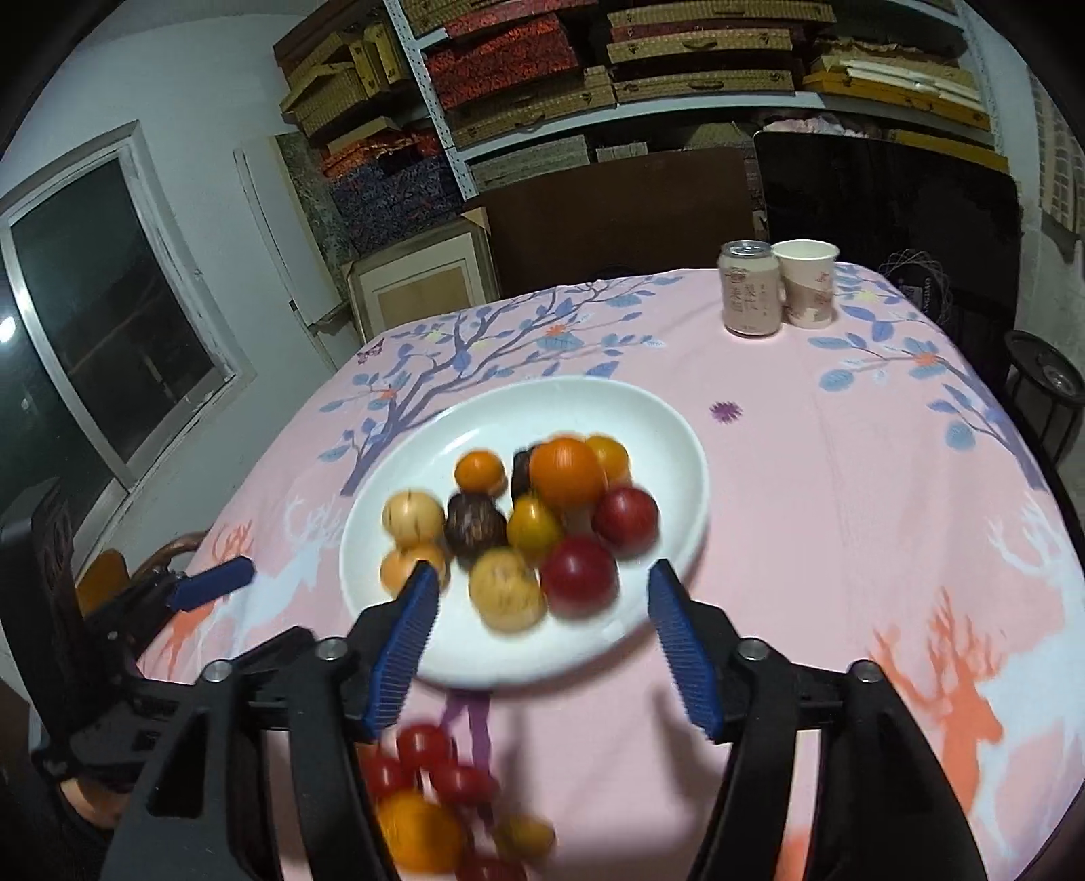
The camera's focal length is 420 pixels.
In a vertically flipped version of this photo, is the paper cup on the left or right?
right
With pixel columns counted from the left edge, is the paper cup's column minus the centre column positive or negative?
positive
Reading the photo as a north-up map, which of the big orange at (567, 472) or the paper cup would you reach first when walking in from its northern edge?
the paper cup
